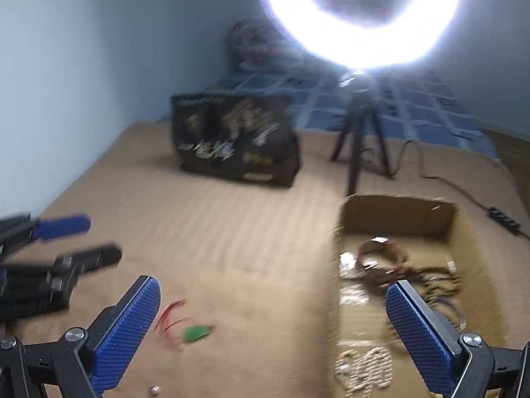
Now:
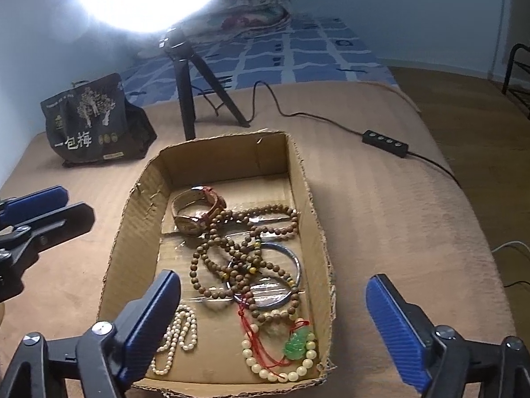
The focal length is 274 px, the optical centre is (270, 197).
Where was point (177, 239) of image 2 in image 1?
[358, 285]
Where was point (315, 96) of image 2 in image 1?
[442, 160]
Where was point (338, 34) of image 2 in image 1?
[437, 89]
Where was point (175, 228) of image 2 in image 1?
[361, 275]
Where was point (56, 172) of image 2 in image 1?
[171, 174]
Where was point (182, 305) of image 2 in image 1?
[378, 347]
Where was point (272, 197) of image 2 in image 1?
[435, 257]
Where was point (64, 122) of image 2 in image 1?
[200, 127]
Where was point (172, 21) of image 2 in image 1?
[365, 65]
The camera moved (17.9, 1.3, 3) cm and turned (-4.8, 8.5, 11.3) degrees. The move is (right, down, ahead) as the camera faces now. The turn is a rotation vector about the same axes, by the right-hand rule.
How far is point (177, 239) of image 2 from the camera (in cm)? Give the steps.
In image 1: (358, 285)
Lens distortion: too large to triangulate
Depth ≈ 29.2 cm
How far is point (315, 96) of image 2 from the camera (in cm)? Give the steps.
In image 1: (442, 160)
Lens distortion: too large to triangulate
Depth ≈ 50.8 cm
